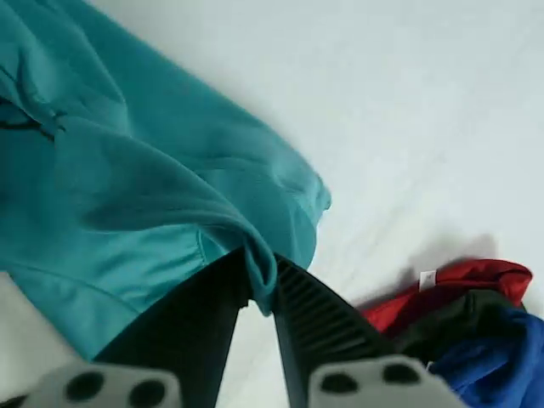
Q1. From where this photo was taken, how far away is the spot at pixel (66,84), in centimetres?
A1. 22.2 cm.

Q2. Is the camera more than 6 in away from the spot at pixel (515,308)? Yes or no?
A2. Yes.

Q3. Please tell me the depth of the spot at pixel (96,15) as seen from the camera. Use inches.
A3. Depth: 8.9 in.

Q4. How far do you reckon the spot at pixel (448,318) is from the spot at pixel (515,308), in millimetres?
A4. That's roughly 47 mm.

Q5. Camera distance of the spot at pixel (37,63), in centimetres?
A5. 21.6 cm from the camera.

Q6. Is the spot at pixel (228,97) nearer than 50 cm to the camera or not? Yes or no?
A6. Yes.

